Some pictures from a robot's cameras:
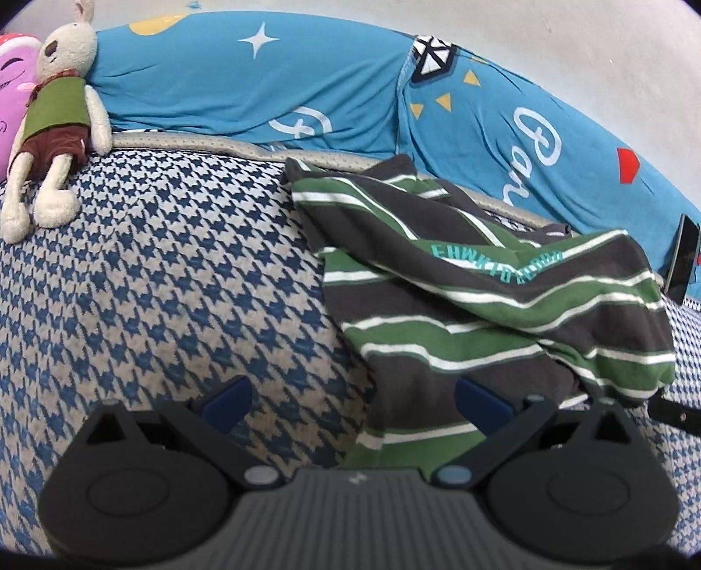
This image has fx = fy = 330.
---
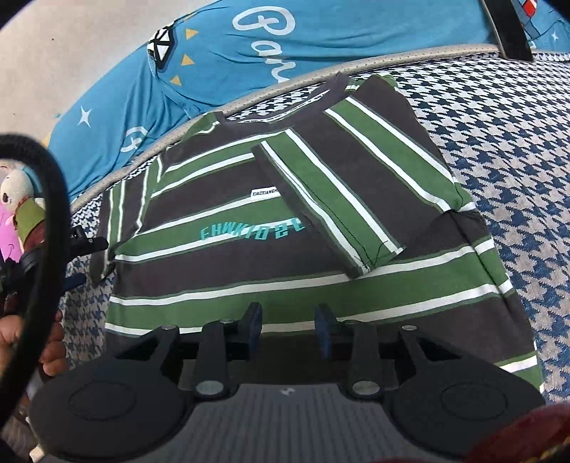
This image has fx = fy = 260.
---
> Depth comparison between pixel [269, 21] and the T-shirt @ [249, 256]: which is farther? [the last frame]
pixel [269, 21]
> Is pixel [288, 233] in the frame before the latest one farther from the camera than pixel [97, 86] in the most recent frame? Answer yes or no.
No.
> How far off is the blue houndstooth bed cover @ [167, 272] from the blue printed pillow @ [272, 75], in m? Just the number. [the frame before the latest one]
0.262
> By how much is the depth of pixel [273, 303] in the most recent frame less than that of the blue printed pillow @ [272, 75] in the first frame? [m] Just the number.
0.114
